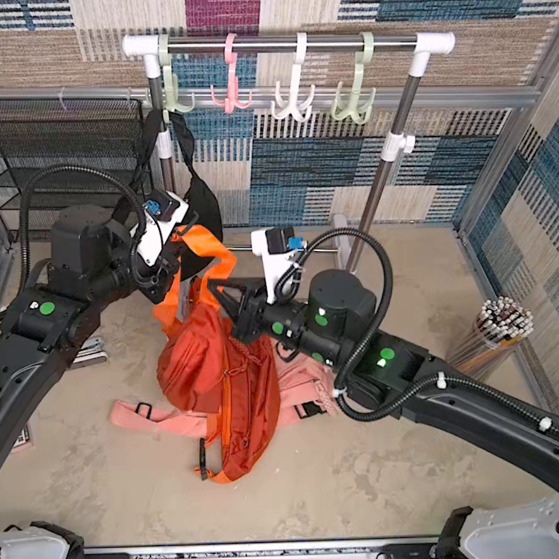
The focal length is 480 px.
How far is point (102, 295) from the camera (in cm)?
56.8
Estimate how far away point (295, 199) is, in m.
1.198
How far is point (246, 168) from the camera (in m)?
1.131
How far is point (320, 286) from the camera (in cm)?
52.2
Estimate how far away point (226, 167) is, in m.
1.124
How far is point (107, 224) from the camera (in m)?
0.530
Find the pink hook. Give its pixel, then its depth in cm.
(231, 105), 76.0 cm
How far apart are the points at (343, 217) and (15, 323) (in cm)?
90.3
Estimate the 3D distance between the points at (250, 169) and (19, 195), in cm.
54.2
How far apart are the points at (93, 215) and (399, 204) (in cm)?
91.9
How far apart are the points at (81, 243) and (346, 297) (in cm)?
28.5
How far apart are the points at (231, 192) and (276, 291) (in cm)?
63.6
